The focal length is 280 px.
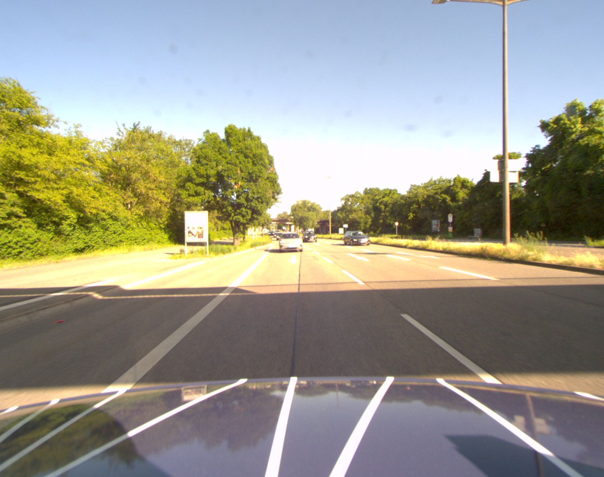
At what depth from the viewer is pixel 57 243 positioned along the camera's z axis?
52.0 feet

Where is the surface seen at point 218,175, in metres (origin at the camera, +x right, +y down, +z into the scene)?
(-7.66, -5.72, 25.50)

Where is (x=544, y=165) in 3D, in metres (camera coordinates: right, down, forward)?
(26.83, -8.16, 32.38)

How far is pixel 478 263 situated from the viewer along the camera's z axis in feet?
39.9

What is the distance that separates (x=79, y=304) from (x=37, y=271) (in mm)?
8306

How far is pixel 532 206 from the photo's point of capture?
3556cm

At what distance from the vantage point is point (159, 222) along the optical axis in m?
28.5

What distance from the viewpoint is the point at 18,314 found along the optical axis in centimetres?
567

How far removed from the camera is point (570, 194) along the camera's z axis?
27.4 meters

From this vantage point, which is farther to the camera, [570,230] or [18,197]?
[570,230]

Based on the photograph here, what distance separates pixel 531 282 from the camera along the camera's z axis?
8.09m

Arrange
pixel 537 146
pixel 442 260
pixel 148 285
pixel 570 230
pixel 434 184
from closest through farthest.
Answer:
pixel 148 285 < pixel 442 260 < pixel 570 230 < pixel 537 146 < pixel 434 184

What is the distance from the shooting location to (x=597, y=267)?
29.7ft

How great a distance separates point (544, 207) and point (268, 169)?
29.4 m

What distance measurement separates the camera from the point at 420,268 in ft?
37.3

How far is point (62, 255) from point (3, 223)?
374 cm

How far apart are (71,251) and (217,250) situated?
26.4 ft

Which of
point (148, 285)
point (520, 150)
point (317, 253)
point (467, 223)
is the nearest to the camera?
point (148, 285)

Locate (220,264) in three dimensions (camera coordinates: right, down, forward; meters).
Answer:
(-4.60, 1.44, 15.87)

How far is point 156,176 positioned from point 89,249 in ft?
27.3

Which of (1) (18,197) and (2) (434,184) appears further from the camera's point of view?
(2) (434,184)

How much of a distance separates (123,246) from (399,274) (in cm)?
2000

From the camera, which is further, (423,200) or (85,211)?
(423,200)
